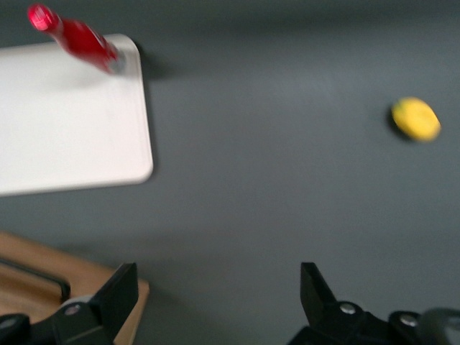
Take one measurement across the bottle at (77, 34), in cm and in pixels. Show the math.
True size ~ 4.7 cm
Edges: (66, 51), (85, 24)
Size in pixels = sqrt((85 - 66)**2 + (51 - 24)**2) = 33 px
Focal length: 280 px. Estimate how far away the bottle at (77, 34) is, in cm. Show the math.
Distance = focal length * true size / size in pixels = 280 * 4.7 / 33 = 39.9 cm
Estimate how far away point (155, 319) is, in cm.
57.1
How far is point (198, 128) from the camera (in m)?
0.53
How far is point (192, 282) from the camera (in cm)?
56.2
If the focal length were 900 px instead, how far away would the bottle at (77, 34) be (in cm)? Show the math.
Distance = focal length * true size / size in pixels = 900 * 4.7 / 33 = 128.2 cm
